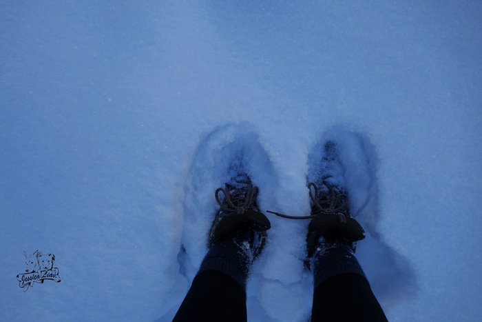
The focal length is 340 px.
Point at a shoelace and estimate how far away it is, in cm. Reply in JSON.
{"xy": [323, 200], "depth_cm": 72.6}
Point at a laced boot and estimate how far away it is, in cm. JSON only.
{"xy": [331, 209], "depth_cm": 69.6}
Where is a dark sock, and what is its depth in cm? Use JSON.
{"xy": [334, 261], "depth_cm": 58.9}
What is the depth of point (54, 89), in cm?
69.8
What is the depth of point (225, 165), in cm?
74.0
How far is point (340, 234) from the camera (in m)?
0.65
